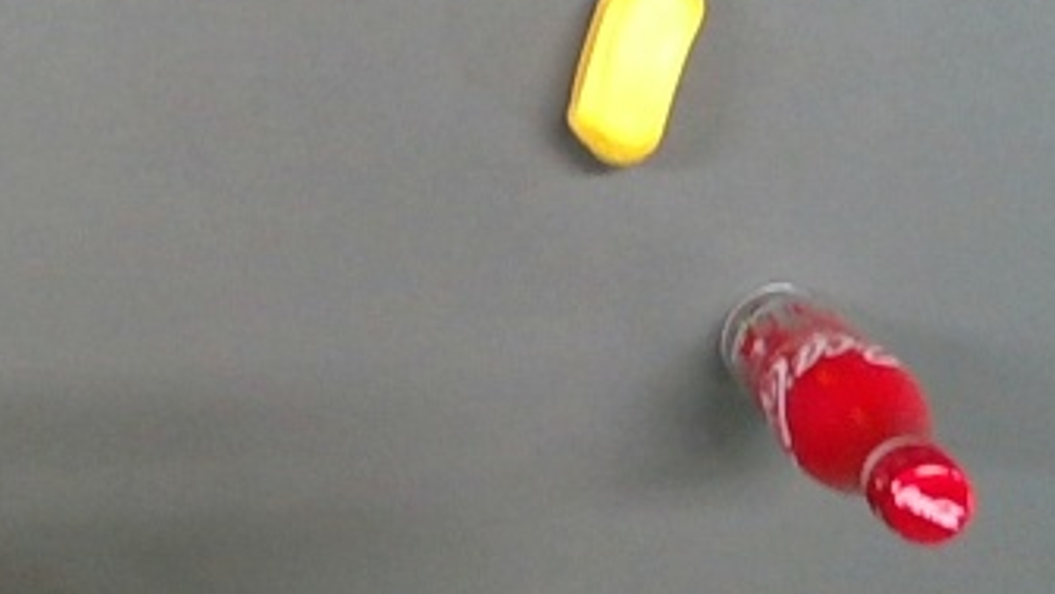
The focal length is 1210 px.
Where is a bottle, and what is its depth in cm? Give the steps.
Position in the image: (846, 410)
Edge pixels: (801, 465), (901, 365)
Apparent span = √((901 - 801)² + (465 - 365)²) = 141 px
Actual span ≈ 5.0 cm
Distance = focal length × actual span / apparent span = 1210 × 5.0 / 141 = 42.9 cm
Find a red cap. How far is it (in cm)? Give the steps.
Position in the image: (915, 488)
Edge pixels: (887, 523), (949, 461)
Apparent span = √((949 - 887)² + (523 - 461)²) = 88 px
Actual span ≈ 2.7 cm
Distance = focal length × actual span / apparent span = 1210 × 2.7 / 88 = 37.1 cm
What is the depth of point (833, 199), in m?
0.525
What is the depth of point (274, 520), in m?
0.570
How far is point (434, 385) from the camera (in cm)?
55.3
